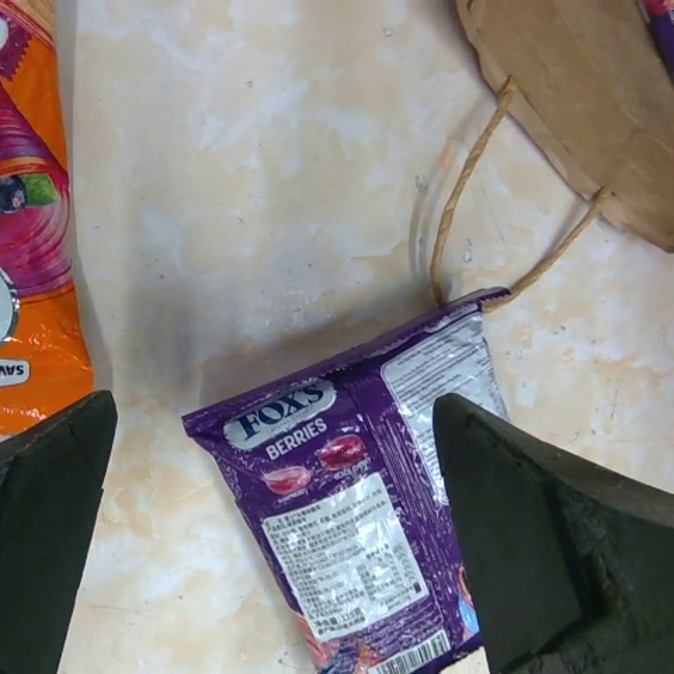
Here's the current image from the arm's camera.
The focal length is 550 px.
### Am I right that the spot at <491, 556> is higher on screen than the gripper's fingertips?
no

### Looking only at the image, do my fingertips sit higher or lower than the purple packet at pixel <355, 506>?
higher

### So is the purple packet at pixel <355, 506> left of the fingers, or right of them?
right

